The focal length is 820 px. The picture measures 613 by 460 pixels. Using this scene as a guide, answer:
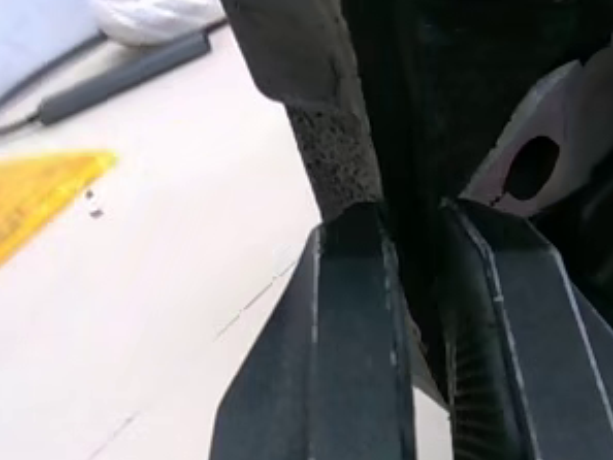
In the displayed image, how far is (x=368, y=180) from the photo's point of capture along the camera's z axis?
94 millimetres

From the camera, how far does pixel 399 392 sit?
6.4 centimetres

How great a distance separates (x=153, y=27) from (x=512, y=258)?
0.516 metres

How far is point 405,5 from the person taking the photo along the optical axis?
0.082 m

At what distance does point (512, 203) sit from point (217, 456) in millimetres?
73

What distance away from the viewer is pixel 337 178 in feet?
0.333

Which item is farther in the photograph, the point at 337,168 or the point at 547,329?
the point at 337,168

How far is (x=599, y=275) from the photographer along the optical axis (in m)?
0.127

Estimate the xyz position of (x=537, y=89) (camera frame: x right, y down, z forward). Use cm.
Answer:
(3.1, -1.9, 10.9)

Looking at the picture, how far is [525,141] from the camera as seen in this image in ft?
0.371

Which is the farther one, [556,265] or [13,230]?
[13,230]

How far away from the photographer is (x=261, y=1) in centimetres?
9.1

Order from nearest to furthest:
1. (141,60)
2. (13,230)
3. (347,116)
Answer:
(347,116), (13,230), (141,60)

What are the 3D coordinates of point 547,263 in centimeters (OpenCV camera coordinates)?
(2.3, 0.3, 7.7)

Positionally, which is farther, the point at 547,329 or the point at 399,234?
the point at 399,234

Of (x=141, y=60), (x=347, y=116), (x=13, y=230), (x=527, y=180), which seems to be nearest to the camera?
(x=347, y=116)

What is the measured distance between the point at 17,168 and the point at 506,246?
1.648 ft

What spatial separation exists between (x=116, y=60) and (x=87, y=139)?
0.099 meters

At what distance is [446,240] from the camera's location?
0.090 metres

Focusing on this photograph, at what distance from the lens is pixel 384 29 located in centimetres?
8.2

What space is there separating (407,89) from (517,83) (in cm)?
2.7

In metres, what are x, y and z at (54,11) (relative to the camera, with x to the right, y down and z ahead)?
(-0.194, -0.169, 0.656)

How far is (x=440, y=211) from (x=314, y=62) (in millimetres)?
22
